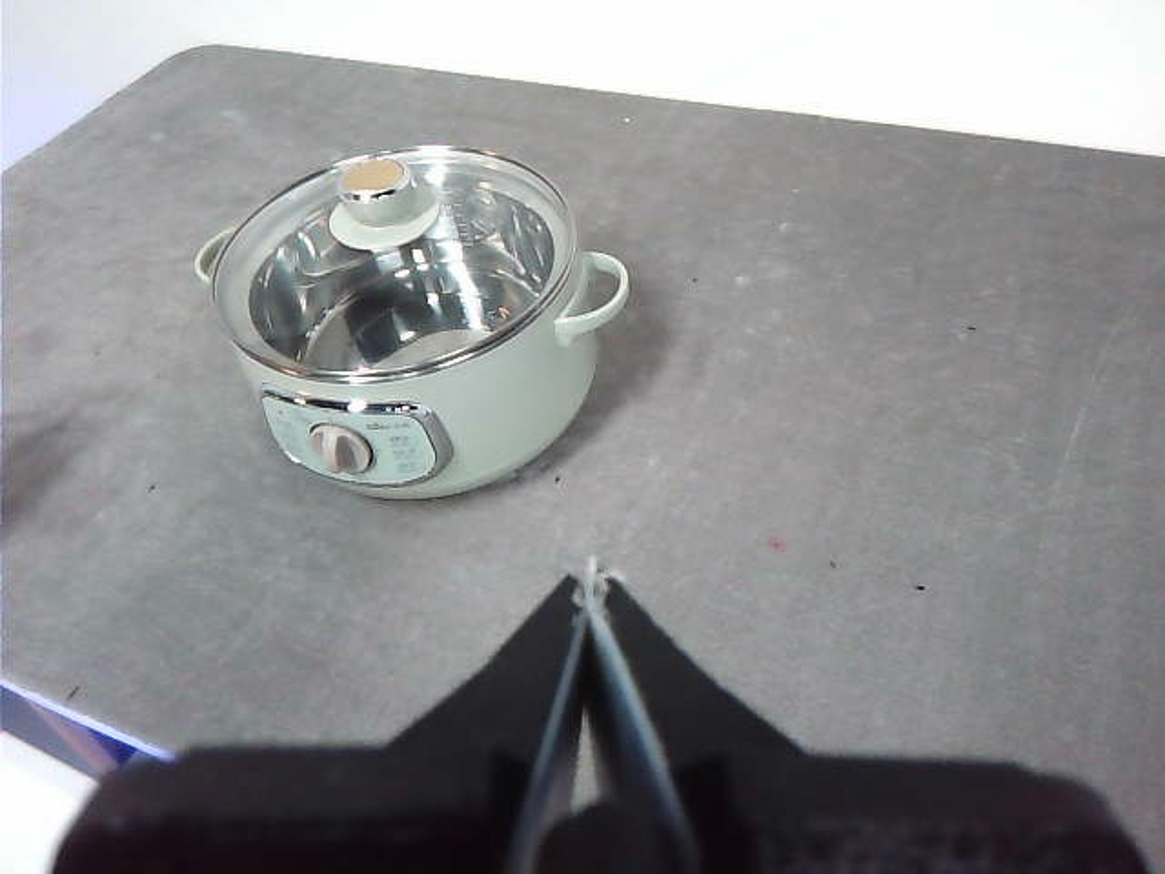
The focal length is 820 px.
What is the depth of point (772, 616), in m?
0.497
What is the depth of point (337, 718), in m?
0.479
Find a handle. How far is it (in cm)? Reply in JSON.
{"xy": [568, 326], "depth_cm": 51.0}
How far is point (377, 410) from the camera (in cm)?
48.0
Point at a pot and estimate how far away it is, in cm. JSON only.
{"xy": [410, 314], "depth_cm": 63.3}
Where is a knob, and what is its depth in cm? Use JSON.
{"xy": [346, 454], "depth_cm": 49.7}
